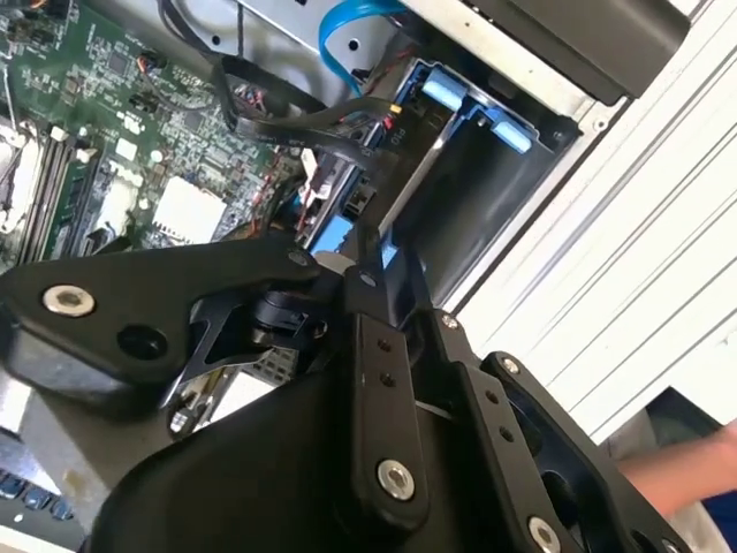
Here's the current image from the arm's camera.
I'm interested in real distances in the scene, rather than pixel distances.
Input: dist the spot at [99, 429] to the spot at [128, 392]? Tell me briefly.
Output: Estimated: 0.7 centimeters.
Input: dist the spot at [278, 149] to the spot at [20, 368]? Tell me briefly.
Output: Estimated: 28.2 centimeters.
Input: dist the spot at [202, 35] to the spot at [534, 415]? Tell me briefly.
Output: Estimated: 31.9 centimeters.
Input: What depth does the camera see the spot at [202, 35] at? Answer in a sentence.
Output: That's 30.7 centimeters.
